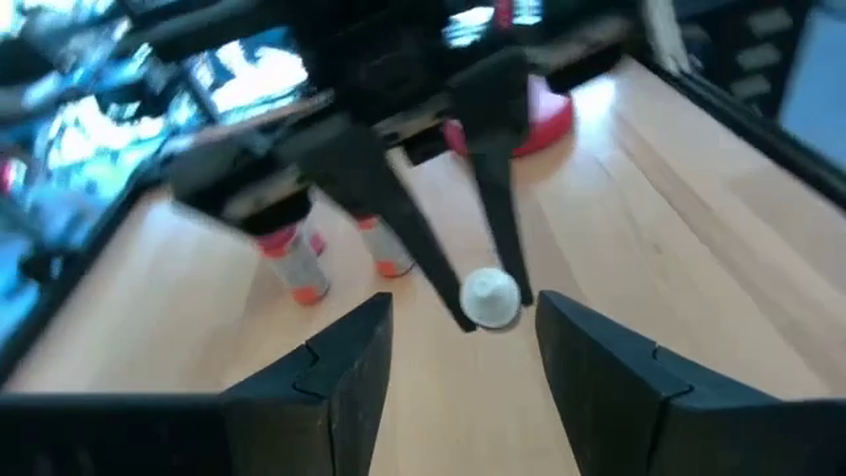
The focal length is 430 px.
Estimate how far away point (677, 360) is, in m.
0.071
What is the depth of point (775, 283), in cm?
27.3
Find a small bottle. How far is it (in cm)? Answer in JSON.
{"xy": [286, 246], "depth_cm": 32.9}
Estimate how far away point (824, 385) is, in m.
0.225
